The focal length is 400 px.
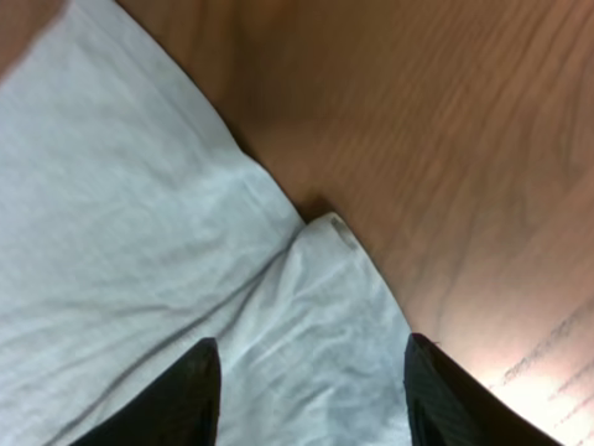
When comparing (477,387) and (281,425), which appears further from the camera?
(281,425)

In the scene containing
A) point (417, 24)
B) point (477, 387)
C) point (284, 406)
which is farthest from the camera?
point (284, 406)

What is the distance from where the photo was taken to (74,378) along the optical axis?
25.7 centimetres

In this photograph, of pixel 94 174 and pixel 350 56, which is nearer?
pixel 350 56

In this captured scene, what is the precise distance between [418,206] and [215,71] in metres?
0.134

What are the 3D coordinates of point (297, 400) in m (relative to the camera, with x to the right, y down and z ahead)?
(0.001, 0.102, 0.231)

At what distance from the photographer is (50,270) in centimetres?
25.4

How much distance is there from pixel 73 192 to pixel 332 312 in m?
0.171

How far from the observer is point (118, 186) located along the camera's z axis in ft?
0.791

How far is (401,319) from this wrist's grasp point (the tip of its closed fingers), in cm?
13.4

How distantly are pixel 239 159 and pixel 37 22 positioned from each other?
0.150 m

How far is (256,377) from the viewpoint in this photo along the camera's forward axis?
234 millimetres

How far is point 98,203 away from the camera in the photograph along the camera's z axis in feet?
0.802

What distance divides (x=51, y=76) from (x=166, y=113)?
77 mm

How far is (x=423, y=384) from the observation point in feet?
0.260

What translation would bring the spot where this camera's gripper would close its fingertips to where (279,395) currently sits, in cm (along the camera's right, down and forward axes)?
(-1.3, 6.6, 13.8)

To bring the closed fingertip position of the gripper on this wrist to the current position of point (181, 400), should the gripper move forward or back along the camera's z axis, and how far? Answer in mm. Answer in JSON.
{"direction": "back", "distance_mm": 26}

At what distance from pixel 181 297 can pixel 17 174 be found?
129 millimetres

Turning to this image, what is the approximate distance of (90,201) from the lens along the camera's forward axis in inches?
9.66

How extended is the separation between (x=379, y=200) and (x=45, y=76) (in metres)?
0.211

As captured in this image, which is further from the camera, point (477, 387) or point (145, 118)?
point (145, 118)

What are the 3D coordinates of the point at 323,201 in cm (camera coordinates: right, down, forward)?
(1.5, -1.2, 21.9)

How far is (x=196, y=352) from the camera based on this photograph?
0.084 m

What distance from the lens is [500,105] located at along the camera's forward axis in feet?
0.653

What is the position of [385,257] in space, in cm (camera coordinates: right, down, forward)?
(4.8, 1.8, 21.6)

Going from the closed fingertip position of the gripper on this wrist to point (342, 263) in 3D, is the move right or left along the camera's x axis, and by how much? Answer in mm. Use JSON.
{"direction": "right", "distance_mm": 22}

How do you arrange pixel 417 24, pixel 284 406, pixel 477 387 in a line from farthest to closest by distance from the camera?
pixel 284 406, pixel 417 24, pixel 477 387
